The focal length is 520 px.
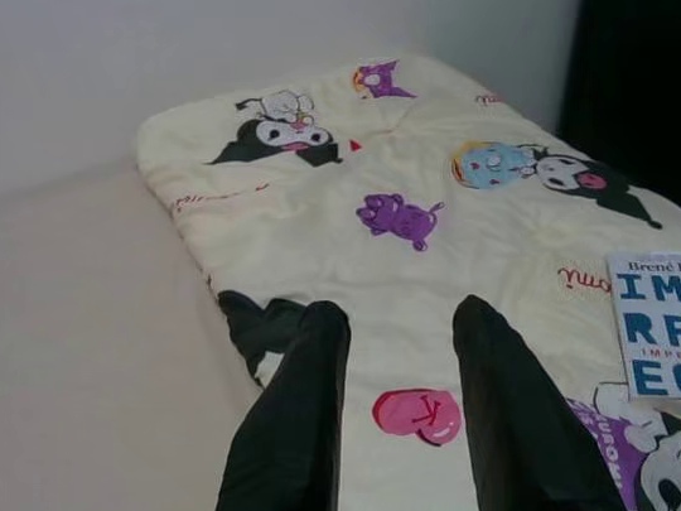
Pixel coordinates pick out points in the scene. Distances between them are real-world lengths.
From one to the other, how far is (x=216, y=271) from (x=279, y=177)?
0.19 metres

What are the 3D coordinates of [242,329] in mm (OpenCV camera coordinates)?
(-103, 79, 555)

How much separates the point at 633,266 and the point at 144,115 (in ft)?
2.61

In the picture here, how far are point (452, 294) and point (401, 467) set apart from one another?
8.55 inches

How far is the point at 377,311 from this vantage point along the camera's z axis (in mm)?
554

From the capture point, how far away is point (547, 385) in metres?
0.08

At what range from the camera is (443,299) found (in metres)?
0.56

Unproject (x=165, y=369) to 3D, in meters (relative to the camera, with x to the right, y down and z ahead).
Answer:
(-0.190, 0.124, 0.577)

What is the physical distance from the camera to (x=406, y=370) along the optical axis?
0.49 meters

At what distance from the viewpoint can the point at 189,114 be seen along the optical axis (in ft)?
2.86

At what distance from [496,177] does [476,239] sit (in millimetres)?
148

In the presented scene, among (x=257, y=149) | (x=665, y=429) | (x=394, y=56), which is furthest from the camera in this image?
(x=394, y=56)

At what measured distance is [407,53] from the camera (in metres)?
1.01

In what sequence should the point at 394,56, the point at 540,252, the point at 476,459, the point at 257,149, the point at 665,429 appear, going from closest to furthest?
1. the point at 476,459
2. the point at 665,429
3. the point at 540,252
4. the point at 257,149
5. the point at 394,56

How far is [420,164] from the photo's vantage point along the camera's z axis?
77.3cm

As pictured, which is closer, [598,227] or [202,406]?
[202,406]

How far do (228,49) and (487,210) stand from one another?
541mm

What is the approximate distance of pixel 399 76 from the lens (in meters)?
0.96

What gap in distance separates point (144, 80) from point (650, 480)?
34.62 inches

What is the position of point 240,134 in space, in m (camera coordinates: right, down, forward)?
(-0.164, -0.199, 0.850)

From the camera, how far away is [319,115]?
0.90 meters

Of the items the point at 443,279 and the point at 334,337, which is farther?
the point at 443,279

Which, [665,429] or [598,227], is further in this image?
[598,227]
